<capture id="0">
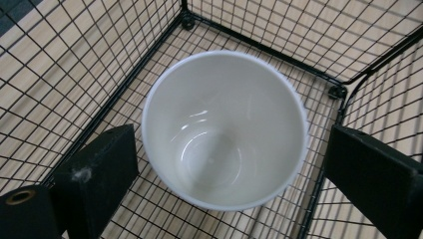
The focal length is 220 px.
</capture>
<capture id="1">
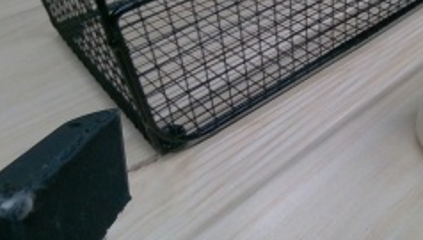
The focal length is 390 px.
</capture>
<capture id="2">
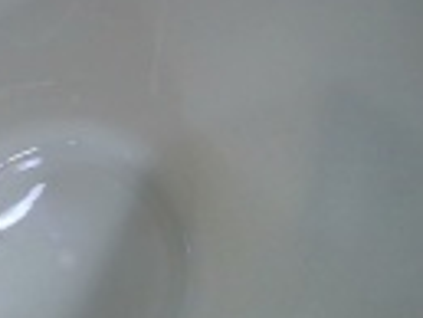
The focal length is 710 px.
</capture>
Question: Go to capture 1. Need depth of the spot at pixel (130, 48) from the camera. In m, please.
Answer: 0.331 m

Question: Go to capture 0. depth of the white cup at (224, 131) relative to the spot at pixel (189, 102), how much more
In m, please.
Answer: 0.048 m

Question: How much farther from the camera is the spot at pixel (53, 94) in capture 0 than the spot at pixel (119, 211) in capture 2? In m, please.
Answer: 0.078 m

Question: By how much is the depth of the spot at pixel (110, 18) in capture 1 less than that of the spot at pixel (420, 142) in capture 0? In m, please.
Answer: 0.046 m

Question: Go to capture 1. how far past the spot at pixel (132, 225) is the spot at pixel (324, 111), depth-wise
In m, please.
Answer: 0.037 m

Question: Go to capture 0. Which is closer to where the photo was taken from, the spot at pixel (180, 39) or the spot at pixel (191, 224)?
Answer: The spot at pixel (191, 224)

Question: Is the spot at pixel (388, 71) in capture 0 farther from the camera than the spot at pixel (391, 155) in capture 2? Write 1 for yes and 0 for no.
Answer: 1

